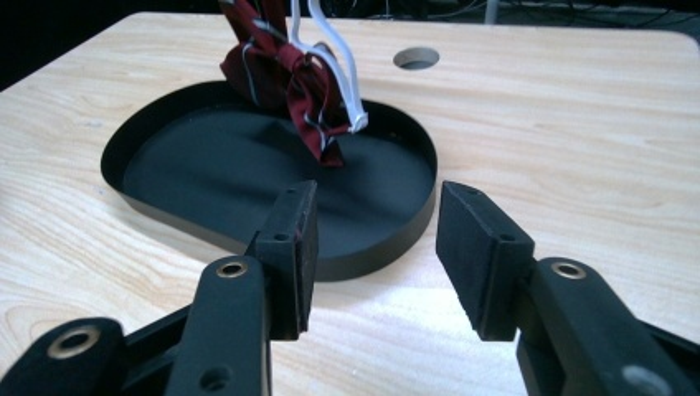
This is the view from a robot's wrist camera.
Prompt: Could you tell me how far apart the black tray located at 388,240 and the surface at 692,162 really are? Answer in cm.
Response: Around 22.3 centimetres.

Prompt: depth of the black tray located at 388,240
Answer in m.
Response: It's roughly 0.210 metres from the lens.

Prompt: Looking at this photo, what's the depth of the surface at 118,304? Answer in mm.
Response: Depth: 243 millimetres.

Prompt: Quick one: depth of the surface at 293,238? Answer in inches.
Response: It's roughly 2.9 inches from the lens.

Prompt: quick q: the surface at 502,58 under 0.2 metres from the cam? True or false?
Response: False

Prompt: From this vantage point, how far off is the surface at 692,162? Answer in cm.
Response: The camera is 24.7 centimetres from the surface at 692,162.

